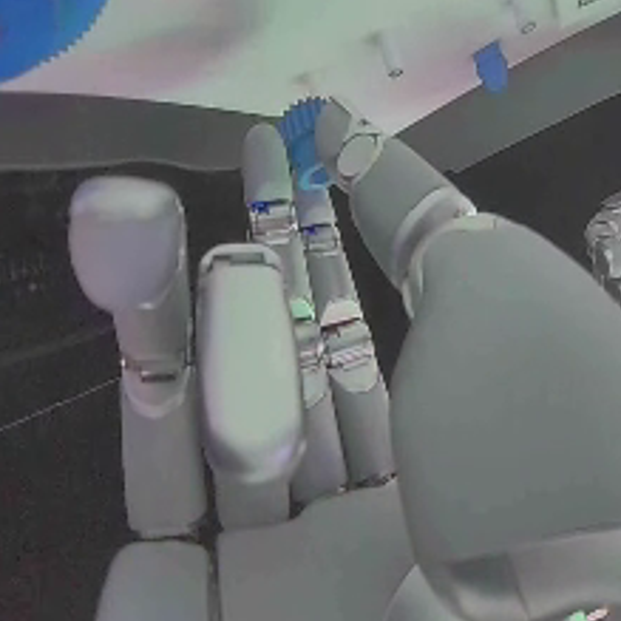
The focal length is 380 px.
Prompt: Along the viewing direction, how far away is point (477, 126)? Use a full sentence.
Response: Point (477, 126) lies at roughly 39.4 cm from the camera.

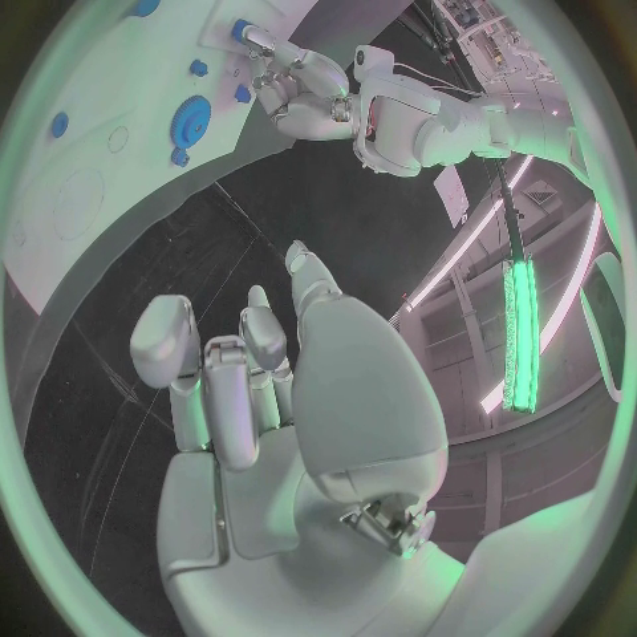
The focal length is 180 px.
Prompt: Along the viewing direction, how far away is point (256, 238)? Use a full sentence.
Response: Point (256, 238) lies at roughly 89.5 cm from the camera.

